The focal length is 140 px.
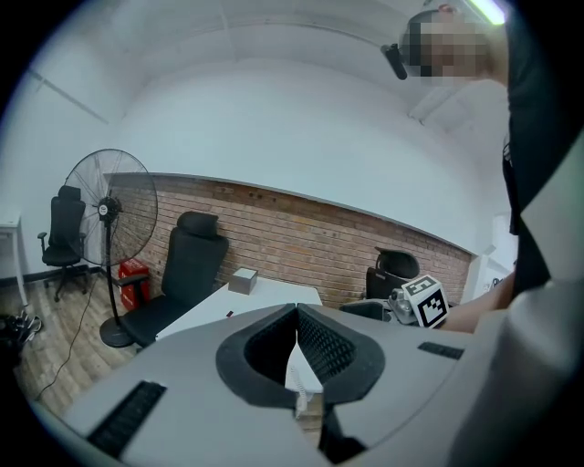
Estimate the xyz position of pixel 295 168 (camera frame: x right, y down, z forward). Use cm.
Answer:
(-0.1, -48.5, 95.0)

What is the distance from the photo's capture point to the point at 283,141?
944mm

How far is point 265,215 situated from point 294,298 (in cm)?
64.8

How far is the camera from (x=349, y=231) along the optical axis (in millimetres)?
1106

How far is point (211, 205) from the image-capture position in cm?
104.4

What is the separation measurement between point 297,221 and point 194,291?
95.9cm

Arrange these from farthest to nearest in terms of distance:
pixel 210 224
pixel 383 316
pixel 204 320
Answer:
pixel 210 224 > pixel 204 320 > pixel 383 316

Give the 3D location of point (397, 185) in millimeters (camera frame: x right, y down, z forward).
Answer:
(887, -425, 1001)

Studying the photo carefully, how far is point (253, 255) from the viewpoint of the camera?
106.1cm

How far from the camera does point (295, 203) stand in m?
1.081

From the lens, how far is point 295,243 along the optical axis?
108.0 cm

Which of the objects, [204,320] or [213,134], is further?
[213,134]

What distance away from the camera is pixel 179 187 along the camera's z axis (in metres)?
1.024

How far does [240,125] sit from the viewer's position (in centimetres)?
92.3

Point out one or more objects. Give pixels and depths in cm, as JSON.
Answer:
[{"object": "table", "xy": [274, 294], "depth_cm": 81.3}]

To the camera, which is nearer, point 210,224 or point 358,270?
point 210,224

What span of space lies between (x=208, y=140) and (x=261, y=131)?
459 mm

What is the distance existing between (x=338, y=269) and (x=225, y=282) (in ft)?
3.098
